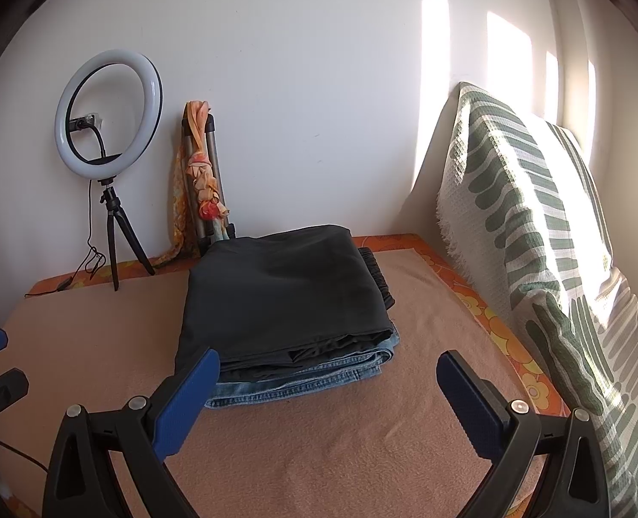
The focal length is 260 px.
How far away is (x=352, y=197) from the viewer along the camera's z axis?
0.596 metres

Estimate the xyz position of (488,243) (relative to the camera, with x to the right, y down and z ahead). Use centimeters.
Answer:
(35.8, -3.6, 47.5)

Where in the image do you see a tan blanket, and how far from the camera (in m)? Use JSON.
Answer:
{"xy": [323, 437], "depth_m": 0.233}

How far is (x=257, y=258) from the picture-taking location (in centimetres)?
36.7

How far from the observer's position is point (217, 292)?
0.982 ft

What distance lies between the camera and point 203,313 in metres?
0.274

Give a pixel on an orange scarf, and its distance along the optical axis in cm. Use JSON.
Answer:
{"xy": [204, 181], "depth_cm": 40.5}

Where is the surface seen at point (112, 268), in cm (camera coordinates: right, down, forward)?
(-43.0, 1.4, 42.4)

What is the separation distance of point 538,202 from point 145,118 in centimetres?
74.8

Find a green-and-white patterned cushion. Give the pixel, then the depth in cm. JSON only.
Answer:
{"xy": [537, 232], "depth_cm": 36.8}

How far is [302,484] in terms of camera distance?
0.185m

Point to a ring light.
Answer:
(108, 117)

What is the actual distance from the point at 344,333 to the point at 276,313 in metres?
0.078

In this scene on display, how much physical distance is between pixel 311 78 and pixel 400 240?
0.429 m

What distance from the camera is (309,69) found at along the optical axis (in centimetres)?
42.5

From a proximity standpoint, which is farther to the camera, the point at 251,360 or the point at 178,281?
the point at 178,281

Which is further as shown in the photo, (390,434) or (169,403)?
(390,434)

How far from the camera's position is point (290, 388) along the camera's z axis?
27.7cm

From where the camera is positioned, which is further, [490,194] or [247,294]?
[490,194]

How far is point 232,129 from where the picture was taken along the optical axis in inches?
18.05

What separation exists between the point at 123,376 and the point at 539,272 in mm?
691
